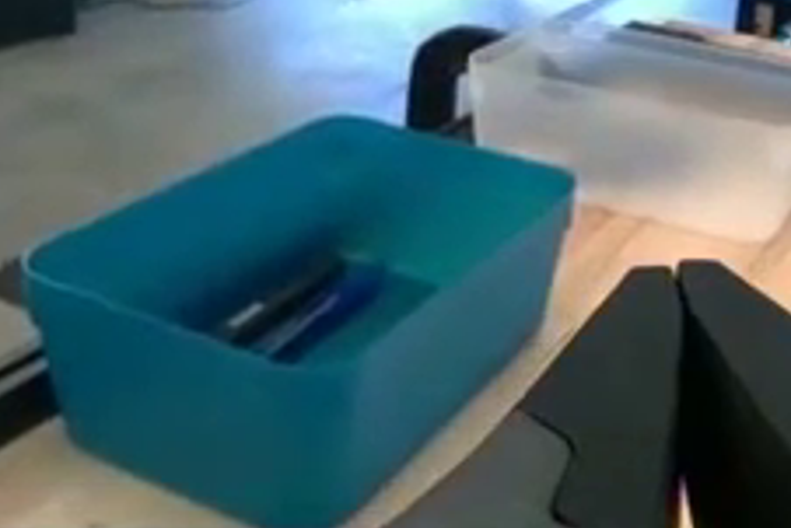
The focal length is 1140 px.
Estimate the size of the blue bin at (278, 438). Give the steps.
True size ≈ 18.9 cm
Edges: (75, 436), (569, 212)
Size in pixels = √((569 − 75)² + (436 − 212)²) = 542 px
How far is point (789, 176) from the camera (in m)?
0.566
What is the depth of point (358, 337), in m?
0.457
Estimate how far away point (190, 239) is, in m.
0.434
